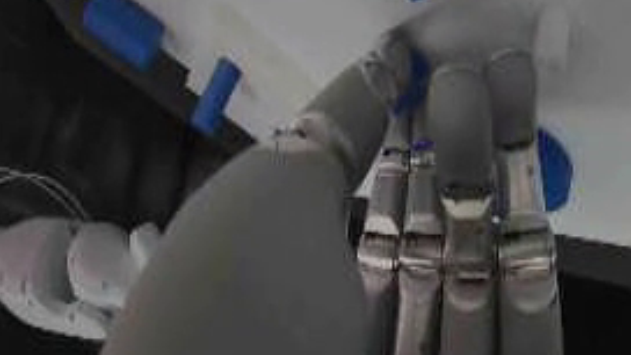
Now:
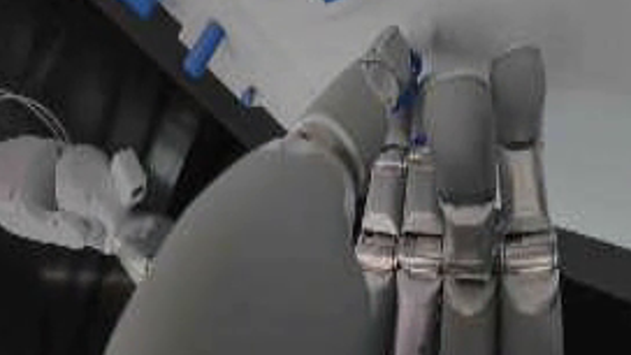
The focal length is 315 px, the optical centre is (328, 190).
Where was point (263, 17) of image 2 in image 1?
[287, 39]
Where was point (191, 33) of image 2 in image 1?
[200, 77]
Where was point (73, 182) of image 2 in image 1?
[87, 266]
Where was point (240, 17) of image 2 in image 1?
[257, 45]
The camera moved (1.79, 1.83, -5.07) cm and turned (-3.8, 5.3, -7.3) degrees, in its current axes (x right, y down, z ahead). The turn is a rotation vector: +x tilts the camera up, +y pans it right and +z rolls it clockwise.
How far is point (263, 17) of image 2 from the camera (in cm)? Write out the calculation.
Same point in image 1: (287, 39)
Lens distortion: too large to triangulate
Depth by eye ~ 20.3 cm
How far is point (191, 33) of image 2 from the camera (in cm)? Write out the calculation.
Same point in image 1: (200, 77)
Lens distortion: too large to triangulate
Depth by eye ~ 29.6 cm
